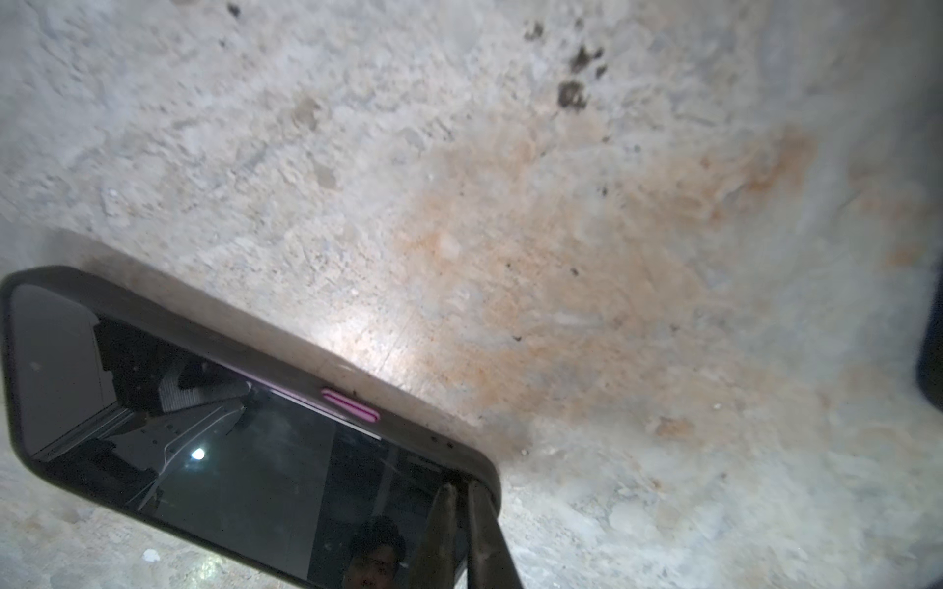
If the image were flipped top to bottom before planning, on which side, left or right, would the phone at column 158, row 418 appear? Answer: left
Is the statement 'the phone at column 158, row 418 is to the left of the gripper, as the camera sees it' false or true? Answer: true
